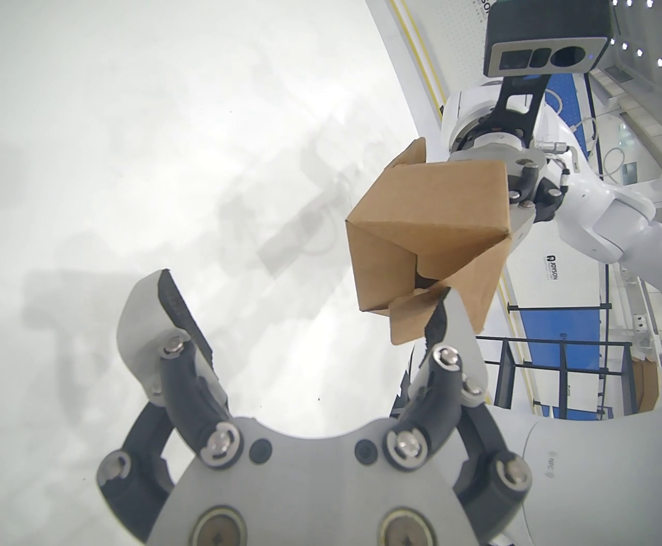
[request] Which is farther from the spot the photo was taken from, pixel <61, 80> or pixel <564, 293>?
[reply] pixel <564, 293>
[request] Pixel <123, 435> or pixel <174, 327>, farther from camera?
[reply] pixel <123, 435>
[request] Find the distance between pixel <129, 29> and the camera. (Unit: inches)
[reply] 6.9
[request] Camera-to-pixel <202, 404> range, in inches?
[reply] 2.6
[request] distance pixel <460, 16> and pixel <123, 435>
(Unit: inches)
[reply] 126.0
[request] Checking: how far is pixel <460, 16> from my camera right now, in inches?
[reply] 74.3
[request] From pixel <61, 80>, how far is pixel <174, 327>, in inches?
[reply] 8.0
